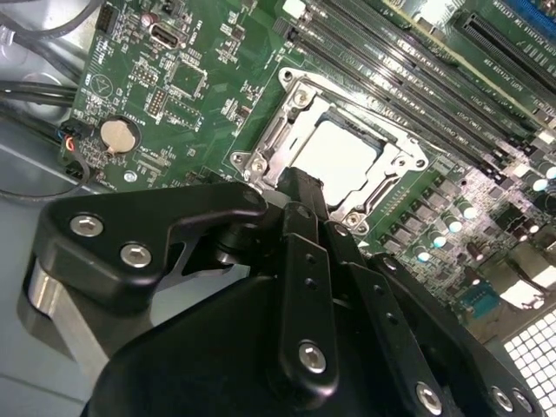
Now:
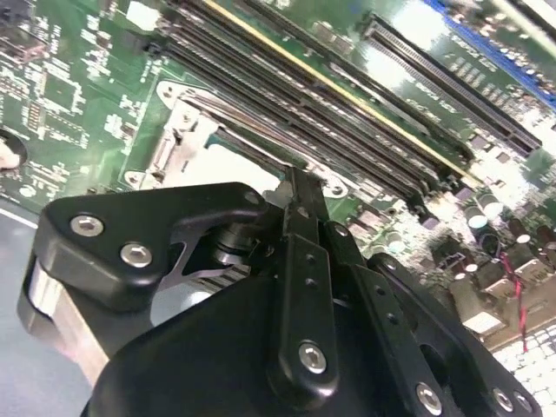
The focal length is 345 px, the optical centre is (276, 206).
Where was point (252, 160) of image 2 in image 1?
[355, 135]
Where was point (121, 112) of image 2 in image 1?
[239, 96]
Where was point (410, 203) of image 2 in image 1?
[484, 170]
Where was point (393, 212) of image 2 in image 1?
[465, 182]
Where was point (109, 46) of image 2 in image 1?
[242, 37]
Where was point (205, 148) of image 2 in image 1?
[315, 125]
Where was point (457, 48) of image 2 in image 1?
[529, 36]
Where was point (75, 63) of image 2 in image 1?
[207, 53]
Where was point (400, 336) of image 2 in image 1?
on the gripper
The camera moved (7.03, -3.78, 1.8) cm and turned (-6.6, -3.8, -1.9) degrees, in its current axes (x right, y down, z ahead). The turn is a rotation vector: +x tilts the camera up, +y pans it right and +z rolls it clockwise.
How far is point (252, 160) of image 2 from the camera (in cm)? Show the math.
Match in image 1: (355, 135)
Lens distortion: small
Without the rotation = (355, 135) rotated by (6.6, 3.8, 1.9) degrees = (386, 94)
Parallax in x = 386 − 252 = 134 px
Pixels from centre = 386 − 276 = 110 px
Depth = (focal length × move right − pixels from centre × move ahead) / parallax = (345 × 7.03 − 110 × 1.8) / 134 = (2425.35 − 198) / 134 = 2227.35 / 134 = 16.6 cm
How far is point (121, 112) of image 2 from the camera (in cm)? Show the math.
Match in image 1: (239, 96)
Lens distortion: small
Without the rotation = (239, 96) rotated by (6.6, 3.8, 1.9) degrees = (265, 50)
Parallax in x = 265 − 121 = 144 px
Pixels from centre = 265 − 276 = -11 px
Depth = (focal length × move right − pixels from centre × move ahead) / parallax = (345 × 7.03 − (-11) × 1.8) / 144 = (2425.35 − (-19.8)) / 144 = 2445.15 / 144 = 17.0 cm
